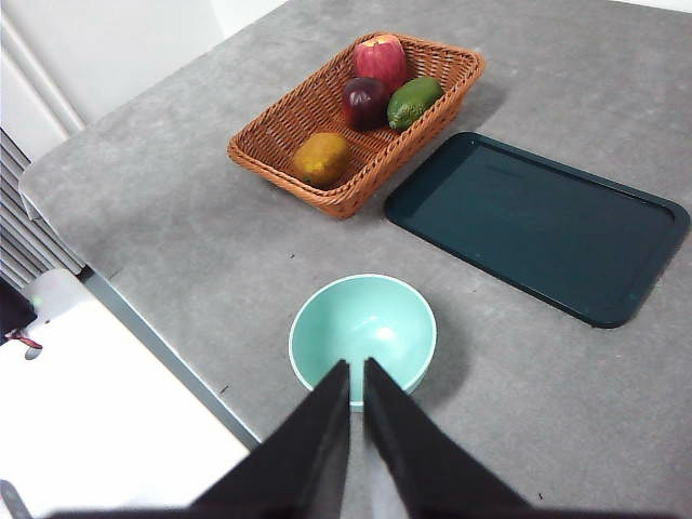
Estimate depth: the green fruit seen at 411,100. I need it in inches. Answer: Approximately 22.4 in.
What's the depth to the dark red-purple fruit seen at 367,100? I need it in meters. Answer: Approximately 0.581 m.
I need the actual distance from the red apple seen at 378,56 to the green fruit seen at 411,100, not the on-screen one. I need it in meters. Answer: Approximately 0.088 m.
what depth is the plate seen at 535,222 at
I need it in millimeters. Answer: Approximately 492 mm.
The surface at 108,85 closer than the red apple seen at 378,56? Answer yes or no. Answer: No.
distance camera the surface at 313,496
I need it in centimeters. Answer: Approximately 7.4 cm.
